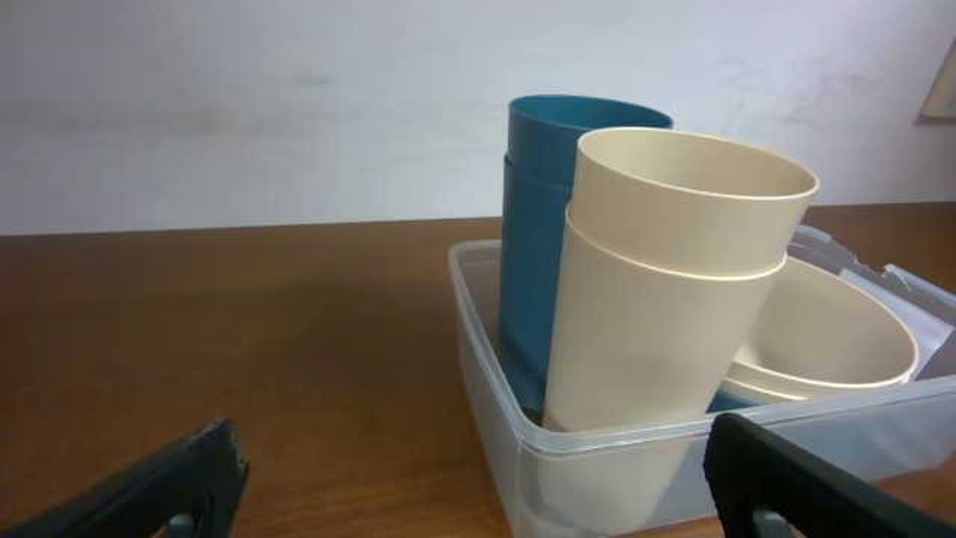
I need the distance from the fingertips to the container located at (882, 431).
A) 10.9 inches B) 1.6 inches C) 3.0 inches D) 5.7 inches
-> A
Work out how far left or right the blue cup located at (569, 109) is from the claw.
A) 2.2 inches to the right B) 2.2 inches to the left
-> A
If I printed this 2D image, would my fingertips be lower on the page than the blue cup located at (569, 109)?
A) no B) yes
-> B
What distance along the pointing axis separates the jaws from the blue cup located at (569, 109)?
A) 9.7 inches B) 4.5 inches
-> A
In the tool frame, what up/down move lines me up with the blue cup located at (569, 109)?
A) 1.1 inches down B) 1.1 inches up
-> B
